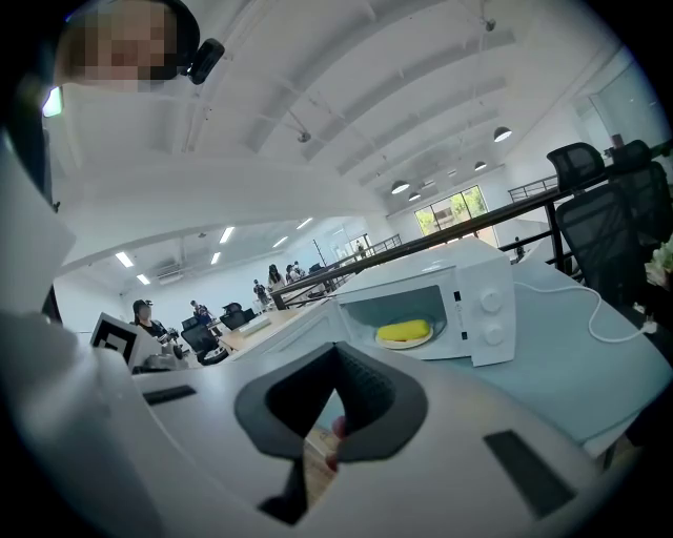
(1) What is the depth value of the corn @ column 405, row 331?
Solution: The depth of the corn @ column 405, row 331 is 41.1 cm.
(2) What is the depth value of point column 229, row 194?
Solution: The depth of point column 229, row 194 is 226.0 cm.
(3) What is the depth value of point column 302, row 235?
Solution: The depth of point column 302, row 235 is 547.4 cm.
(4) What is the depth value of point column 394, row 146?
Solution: The depth of point column 394, row 146 is 383.6 cm.
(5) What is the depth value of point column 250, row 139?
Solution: The depth of point column 250, row 139 is 226.2 cm.
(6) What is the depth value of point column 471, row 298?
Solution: The depth of point column 471, row 298 is 25.3 cm.
